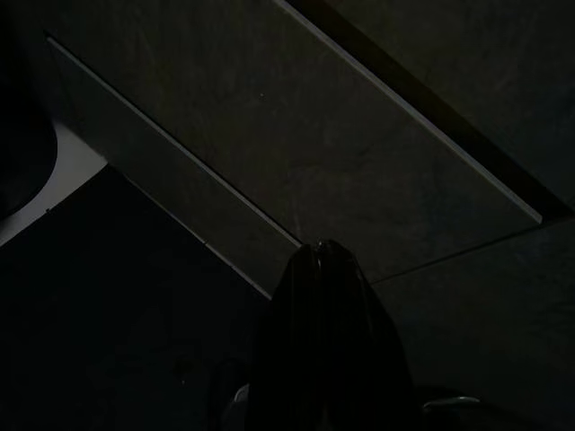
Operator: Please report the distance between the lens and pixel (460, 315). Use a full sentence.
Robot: Measured from the camera, pixel (460, 315) is 357 mm away.
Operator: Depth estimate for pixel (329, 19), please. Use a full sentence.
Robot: Pixel (329, 19) has a depth from the camera of 214 mm.
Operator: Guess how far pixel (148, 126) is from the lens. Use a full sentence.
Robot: The z-distance from the camera to pixel (148, 126) is 459 mm.
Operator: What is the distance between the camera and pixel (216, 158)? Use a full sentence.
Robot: The distance from the camera to pixel (216, 158) is 417 mm.
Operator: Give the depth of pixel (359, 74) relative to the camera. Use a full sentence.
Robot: The distance from the camera to pixel (359, 74) comes out to 228 mm.
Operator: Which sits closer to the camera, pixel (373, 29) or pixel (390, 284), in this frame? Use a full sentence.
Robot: Of the two, pixel (373, 29) and pixel (390, 284), the one nearest the camera is pixel (373, 29).
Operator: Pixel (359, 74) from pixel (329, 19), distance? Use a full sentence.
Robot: The Euclidean distance from pixel (359, 74) to pixel (329, 19) measures 37 mm.
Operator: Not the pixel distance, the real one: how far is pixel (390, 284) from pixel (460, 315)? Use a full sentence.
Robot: Taking depth into account, pixel (390, 284) and pixel (460, 315) are 74 mm apart.
